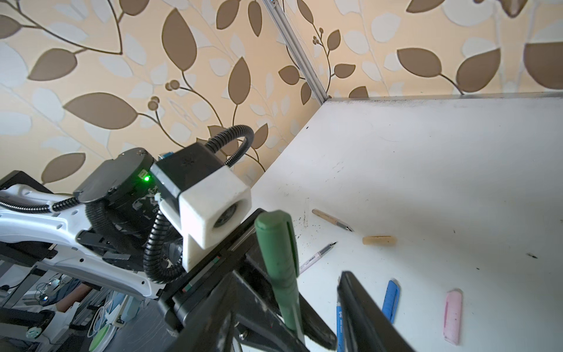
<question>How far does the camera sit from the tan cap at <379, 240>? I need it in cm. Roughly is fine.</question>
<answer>approximately 36 centimeters</answer>
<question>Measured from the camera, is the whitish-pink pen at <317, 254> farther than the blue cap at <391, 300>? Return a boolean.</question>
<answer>true</answer>
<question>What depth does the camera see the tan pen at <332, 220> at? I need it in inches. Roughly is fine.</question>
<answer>approximately 18 inches</answer>
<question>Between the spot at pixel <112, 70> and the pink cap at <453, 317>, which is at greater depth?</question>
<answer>the spot at pixel <112, 70></answer>
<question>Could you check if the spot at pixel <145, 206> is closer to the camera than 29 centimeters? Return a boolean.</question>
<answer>true</answer>
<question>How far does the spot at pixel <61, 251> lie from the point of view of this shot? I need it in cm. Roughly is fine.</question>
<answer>approximately 33 centimeters</answer>
